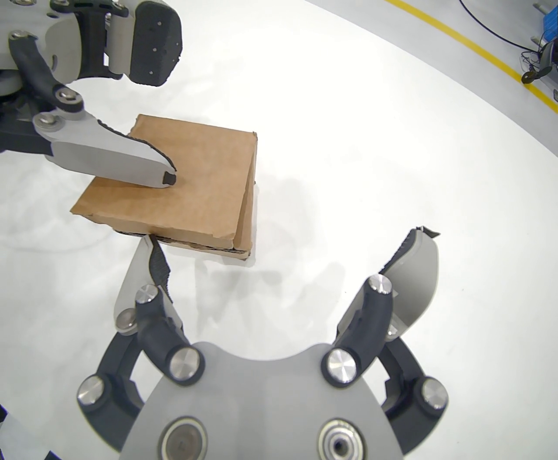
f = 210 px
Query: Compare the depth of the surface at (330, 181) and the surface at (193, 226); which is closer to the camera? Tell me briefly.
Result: That would be the surface at (193, 226).
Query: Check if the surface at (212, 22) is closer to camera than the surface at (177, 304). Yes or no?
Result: no
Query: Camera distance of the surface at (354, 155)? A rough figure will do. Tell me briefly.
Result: 23 cm.
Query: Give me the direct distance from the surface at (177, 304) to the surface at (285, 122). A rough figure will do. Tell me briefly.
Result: Best guess: 22 cm.
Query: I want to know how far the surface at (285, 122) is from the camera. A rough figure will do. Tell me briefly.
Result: It's 24 cm away.
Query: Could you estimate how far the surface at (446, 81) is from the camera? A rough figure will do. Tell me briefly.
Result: I'd say 26 cm.
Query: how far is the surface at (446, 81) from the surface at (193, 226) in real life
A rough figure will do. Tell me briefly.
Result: I'd say 37 cm.
